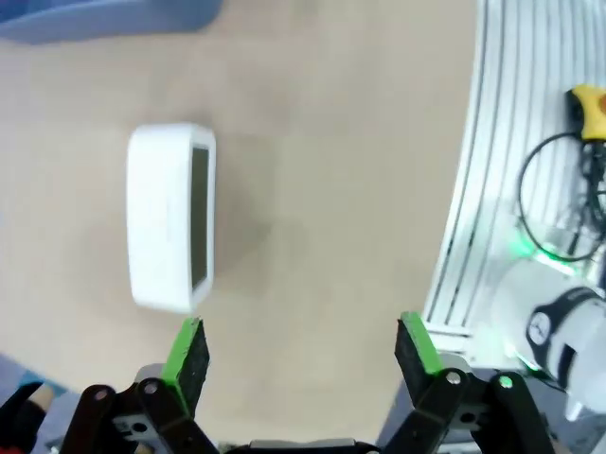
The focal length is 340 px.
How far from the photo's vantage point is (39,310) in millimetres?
331

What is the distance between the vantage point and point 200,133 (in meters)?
0.243

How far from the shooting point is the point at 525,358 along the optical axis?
0.385 metres

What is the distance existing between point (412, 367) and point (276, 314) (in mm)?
214

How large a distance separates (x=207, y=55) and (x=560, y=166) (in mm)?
506

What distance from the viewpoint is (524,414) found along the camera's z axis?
73 millimetres

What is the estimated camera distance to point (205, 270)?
0.282 m

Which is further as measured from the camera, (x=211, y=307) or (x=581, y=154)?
(x=581, y=154)

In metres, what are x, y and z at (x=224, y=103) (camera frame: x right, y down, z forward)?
(-0.068, -0.112, 0.281)

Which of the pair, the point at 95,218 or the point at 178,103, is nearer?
the point at 178,103

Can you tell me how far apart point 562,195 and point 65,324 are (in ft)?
2.347

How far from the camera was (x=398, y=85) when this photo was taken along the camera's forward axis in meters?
0.273

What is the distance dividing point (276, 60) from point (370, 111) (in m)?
0.094

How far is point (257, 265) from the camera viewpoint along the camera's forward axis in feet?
1.008

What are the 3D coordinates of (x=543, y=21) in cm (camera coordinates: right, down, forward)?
(38.5, -33.7, 37.1)

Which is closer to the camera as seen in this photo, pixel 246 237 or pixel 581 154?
pixel 246 237

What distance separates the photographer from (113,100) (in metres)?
0.281
